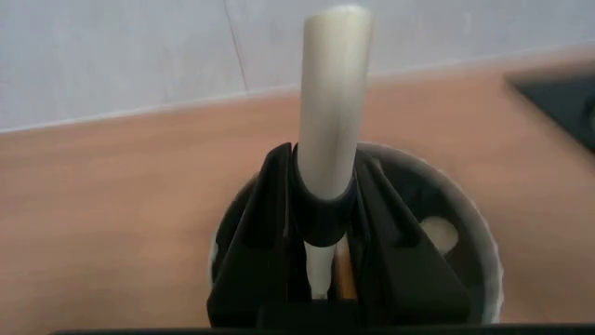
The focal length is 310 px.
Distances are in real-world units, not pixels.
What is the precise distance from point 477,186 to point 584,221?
0.396 feet

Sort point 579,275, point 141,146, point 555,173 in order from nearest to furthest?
1. point 579,275
2. point 555,173
3. point 141,146

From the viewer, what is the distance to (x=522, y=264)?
1.091 feet

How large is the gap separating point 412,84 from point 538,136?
238mm

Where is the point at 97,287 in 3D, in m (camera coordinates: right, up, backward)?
(-0.235, -0.139, -0.356)

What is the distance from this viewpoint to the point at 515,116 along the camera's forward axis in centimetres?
51.1

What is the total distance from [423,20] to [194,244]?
566 millimetres

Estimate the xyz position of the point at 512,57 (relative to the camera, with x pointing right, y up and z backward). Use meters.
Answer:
(0.470, 0.242, -0.646)

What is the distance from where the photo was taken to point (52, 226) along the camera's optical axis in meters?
0.43

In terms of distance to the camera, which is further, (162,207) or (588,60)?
(588,60)

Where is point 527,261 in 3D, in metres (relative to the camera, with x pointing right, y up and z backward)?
(0.261, -0.104, -0.334)

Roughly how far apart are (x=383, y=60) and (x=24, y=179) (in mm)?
696

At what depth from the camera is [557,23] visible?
0.60 metres

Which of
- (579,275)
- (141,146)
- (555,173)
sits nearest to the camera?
(579,275)

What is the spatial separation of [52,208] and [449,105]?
679 mm

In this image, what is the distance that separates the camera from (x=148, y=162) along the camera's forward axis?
1.666 ft

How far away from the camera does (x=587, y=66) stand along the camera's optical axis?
609 millimetres

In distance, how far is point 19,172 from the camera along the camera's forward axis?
52.3 cm

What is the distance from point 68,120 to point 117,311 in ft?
1.60

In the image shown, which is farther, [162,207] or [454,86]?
[454,86]

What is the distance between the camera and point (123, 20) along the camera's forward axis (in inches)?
21.15

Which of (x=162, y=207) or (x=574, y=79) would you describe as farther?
(x=574, y=79)

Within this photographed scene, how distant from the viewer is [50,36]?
548 millimetres
